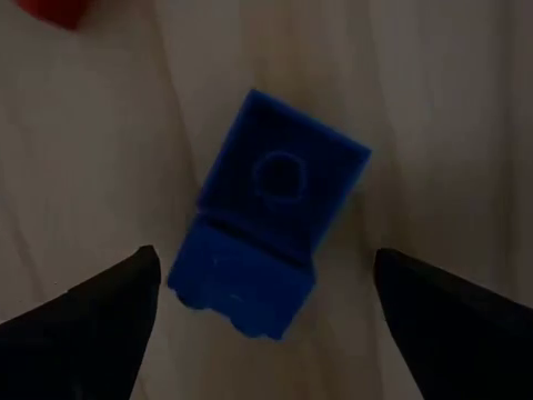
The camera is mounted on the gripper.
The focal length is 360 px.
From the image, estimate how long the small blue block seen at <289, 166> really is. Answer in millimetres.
51mm

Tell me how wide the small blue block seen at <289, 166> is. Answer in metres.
0.031m

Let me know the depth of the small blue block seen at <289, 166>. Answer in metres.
0.086m

